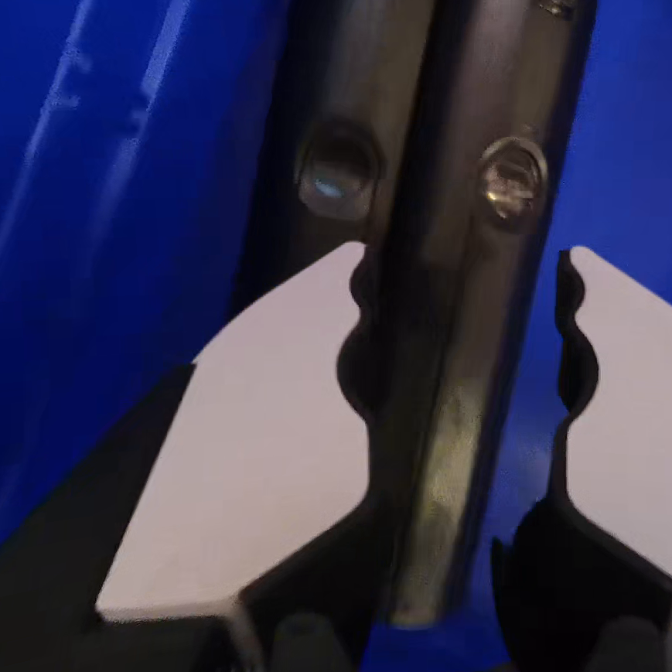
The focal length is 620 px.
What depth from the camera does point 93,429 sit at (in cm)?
17.4

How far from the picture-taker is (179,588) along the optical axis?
0.07m

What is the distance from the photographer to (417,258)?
0.16m

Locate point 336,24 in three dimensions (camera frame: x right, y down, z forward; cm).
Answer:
(0.2, -7.8, 15.5)

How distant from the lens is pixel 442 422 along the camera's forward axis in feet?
0.52

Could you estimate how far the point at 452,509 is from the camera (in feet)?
0.53

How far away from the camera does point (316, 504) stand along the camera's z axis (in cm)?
7.5

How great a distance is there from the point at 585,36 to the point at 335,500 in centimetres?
13.6

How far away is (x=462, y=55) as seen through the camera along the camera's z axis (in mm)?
148

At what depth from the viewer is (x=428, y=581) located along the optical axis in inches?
6.50

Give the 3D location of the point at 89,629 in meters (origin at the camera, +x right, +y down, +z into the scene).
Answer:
(-0.022, 0.028, 0.068)

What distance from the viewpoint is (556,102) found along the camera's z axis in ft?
0.48

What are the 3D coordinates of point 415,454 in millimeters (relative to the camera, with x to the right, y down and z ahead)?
(23, 30, 162)
